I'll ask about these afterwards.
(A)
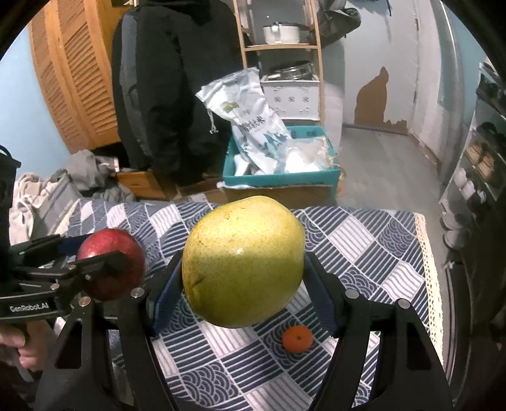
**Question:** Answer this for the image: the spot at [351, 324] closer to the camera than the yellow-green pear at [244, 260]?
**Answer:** yes

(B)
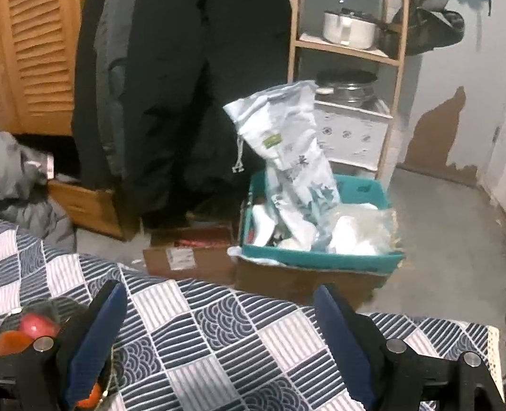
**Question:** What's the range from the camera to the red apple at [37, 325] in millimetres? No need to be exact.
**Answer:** approximately 311 millimeters

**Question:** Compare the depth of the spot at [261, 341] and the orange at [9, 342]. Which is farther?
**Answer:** the spot at [261, 341]

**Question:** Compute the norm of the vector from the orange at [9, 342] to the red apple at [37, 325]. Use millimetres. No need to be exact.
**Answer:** approximately 64 millimeters

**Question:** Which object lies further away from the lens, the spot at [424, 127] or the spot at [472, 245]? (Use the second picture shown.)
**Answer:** the spot at [424, 127]

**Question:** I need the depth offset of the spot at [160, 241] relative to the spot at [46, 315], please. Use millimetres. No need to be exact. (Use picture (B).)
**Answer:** approximately 497 millimeters

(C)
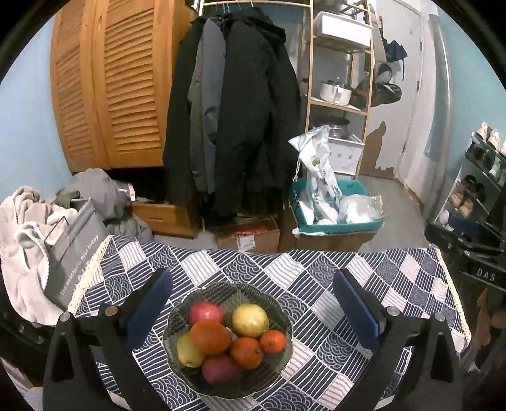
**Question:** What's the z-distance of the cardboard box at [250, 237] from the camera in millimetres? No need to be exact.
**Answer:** approximately 828 millimeters

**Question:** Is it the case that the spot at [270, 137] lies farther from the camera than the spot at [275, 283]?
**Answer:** yes

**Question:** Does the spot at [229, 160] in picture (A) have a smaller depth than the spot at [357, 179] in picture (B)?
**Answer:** yes

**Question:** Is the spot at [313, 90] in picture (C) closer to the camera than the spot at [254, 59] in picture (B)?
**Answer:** no

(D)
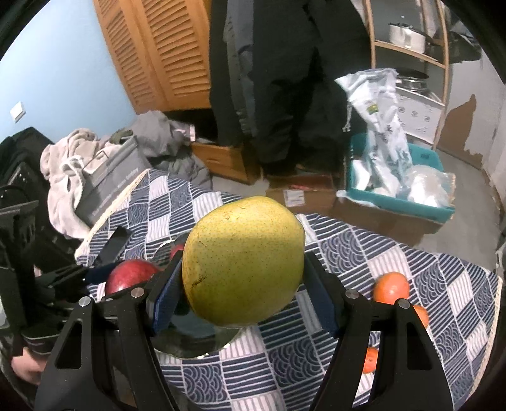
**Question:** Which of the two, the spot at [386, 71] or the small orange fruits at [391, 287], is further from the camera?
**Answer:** the spot at [386, 71]

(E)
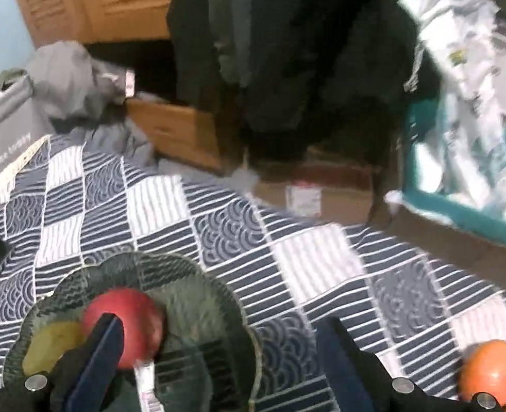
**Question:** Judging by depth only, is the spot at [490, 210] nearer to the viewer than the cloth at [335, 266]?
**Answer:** no

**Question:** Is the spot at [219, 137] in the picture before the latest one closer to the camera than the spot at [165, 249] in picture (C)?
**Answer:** no

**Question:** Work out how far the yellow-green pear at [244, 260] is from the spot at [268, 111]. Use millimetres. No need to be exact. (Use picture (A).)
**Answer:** approximately 647 millimeters

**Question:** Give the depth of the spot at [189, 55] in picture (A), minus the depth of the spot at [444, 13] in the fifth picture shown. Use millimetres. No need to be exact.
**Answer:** 145 millimeters

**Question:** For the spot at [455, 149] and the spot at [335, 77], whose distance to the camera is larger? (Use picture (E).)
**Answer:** the spot at [335, 77]

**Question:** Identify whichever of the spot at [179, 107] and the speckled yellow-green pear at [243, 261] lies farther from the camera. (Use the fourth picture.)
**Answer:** the spot at [179, 107]

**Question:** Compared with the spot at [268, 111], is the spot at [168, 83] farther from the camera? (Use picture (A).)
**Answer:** no

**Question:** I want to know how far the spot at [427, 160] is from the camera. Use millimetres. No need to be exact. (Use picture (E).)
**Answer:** approximately 490 millimeters

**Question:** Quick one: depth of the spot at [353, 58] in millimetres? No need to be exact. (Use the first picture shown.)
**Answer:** approximately 962 millimeters

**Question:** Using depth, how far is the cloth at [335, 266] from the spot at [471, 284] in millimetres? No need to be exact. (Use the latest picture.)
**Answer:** approximately 155 millimeters

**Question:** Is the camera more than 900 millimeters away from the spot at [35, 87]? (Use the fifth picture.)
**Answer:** no

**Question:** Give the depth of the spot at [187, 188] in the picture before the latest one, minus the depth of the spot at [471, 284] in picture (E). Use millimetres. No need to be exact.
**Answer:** 227 millimeters

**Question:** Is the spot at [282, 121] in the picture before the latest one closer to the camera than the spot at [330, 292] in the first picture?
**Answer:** no

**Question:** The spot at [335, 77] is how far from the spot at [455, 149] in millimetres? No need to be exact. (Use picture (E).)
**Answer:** approximately 249 millimeters

